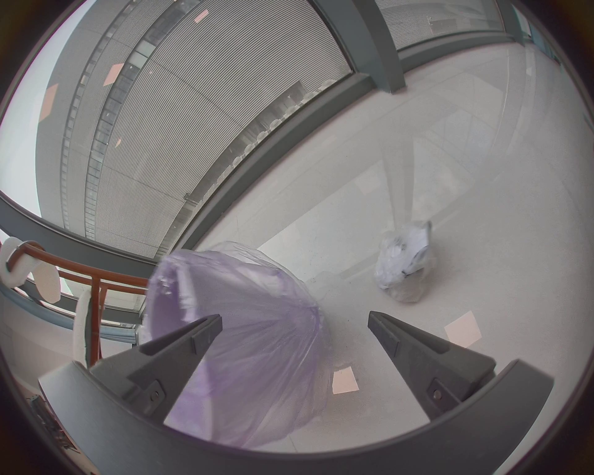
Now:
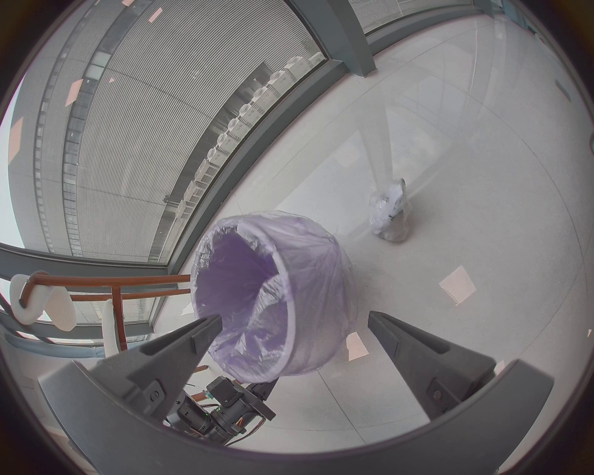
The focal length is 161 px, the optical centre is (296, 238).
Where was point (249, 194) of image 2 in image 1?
[250, 208]
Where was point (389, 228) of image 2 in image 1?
[400, 286]
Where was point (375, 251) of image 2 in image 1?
[376, 308]
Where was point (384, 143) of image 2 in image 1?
[409, 170]
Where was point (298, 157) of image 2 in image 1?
[306, 175]
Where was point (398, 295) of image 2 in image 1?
[393, 367]
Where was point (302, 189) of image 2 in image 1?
[304, 213]
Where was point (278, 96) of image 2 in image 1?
[297, 107]
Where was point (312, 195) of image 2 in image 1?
[313, 223]
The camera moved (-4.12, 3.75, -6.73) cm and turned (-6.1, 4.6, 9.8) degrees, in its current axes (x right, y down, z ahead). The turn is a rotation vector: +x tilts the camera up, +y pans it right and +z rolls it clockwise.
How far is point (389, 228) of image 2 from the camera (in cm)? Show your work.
In image 1: (400, 286)
Lens distortion: too large to triangulate
Depth ≈ 26.3 cm
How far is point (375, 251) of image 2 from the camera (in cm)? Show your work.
In image 1: (376, 308)
Lens distortion: too large to triangulate
Depth ≈ 31.8 cm
